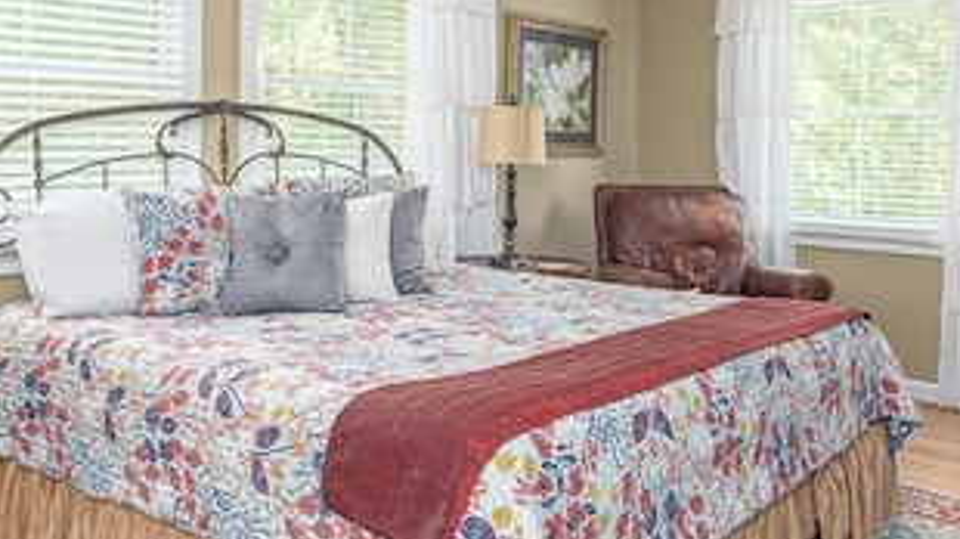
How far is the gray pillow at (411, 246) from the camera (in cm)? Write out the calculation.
Opposite edges: (409, 184), (409, 294)
Physical size ≈ 39.7 cm
Size in pixels = 294 − 184 = 110 px
Focal length ≈ 1010 px
Distance = focal length × physical size / size in pixels = 1010 × 39.7 / 110 = 364.5 cm
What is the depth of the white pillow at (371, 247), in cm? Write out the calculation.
Opposite edges: (368, 193), (372, 302)
Physical size ≈ 37.3 cm
Size in pixels = √((372 − 368)² + (302 − 193)²) = 109 px
Distance = focal length × physical size / size in pixels = 1010 × 37.3 / 109 = 345.6 cm
